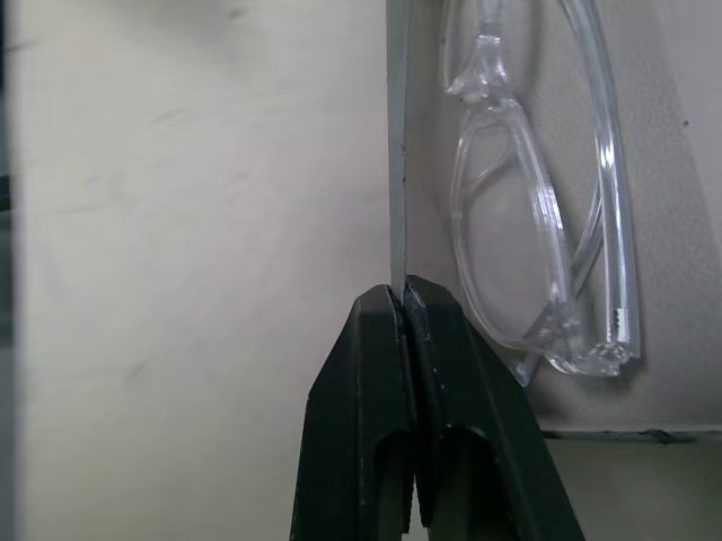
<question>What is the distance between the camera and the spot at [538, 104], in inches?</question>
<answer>4.5 in</answer>
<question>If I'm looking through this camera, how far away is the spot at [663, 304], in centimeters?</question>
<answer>8.9 cm</answer>
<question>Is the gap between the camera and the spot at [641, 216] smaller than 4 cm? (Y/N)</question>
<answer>N</answer>
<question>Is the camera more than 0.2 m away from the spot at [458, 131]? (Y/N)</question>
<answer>N</answer>
